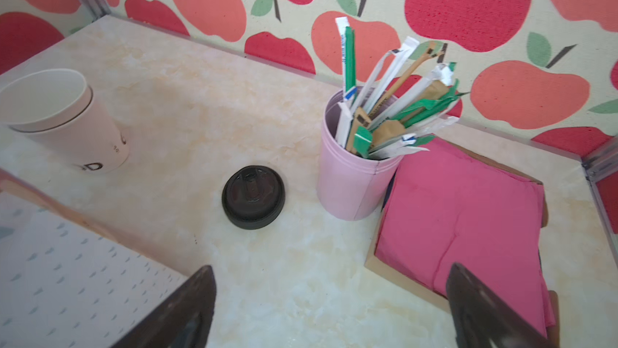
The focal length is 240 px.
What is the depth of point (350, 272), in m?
0.33
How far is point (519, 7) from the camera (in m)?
0.37
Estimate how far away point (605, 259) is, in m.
0.37
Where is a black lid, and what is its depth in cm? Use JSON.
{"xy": [252, 192], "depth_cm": 35.2}
